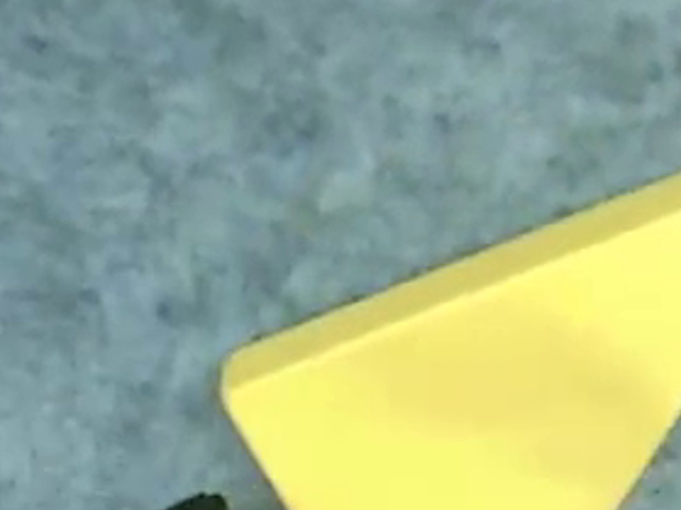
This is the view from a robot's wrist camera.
Looking through the camera, the yellow triangle at (516,418) is about 5 in away.
Looking through the camera, pixel (3,350) is about 5 in away.
Looking through the camera, pixel (584,220) is about 5 in away.
